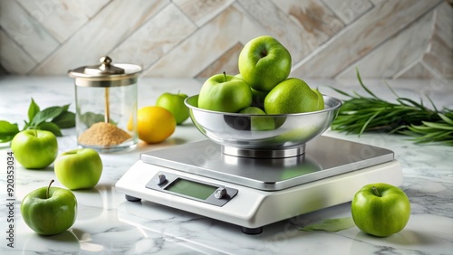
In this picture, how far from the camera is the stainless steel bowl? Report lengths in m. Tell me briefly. It's about 1.57 m away.
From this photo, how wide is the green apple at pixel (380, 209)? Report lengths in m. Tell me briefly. Probably around 0.07 m.
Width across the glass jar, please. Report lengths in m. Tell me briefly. I'd put it at 0.10 m.
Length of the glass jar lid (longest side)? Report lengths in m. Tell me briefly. About 0.12 m, I think.
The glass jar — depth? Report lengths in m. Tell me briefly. 1.96 m, roughly.
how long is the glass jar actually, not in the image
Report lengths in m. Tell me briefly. It measures roughly 0.16 m.
